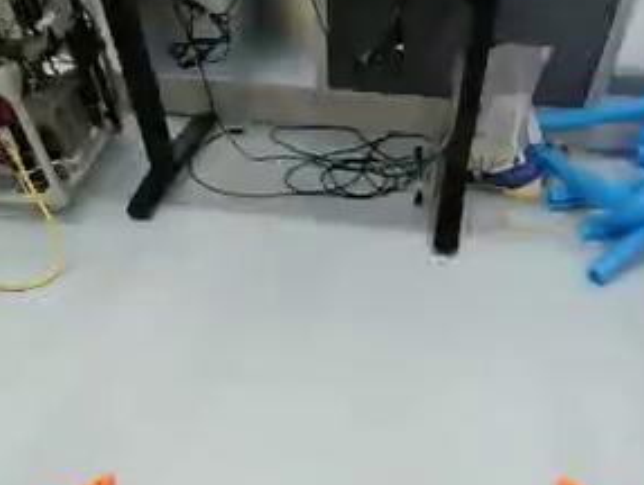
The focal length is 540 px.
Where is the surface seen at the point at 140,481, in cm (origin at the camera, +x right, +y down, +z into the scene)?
(-34.8, 44.5, 95.4)

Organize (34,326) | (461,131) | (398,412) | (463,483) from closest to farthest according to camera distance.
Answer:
(463,483)
(398,412)
(34,326)
(461,131)

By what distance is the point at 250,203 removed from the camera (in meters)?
1.655

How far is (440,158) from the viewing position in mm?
1798

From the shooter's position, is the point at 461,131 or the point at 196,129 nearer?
the point at 461,131

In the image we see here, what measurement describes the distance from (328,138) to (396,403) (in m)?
1.091

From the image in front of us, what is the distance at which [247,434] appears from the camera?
40.73 inches

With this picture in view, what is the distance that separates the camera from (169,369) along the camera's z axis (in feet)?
3.839

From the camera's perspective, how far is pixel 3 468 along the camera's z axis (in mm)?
982

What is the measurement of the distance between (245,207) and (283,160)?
0.888 feet

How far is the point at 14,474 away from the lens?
970mm

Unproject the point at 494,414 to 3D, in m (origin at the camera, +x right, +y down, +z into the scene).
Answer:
(0.357, 0.348, 1.062)

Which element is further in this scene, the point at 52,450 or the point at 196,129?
the point at 196,129

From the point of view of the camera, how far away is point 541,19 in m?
1.737

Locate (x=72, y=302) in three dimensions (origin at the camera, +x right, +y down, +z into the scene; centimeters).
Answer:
(-61.1, 14.7, 134.0)

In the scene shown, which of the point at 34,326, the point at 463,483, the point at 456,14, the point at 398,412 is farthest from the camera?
the point at 456,14

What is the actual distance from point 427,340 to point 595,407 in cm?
38.4

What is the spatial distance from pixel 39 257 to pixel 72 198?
0.262m

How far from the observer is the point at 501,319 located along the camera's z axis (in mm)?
1275

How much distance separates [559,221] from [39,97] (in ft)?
4.651

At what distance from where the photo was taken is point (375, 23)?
1.806 m

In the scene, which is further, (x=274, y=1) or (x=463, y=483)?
(x=274, y=1)

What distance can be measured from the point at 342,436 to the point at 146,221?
889 millimetres
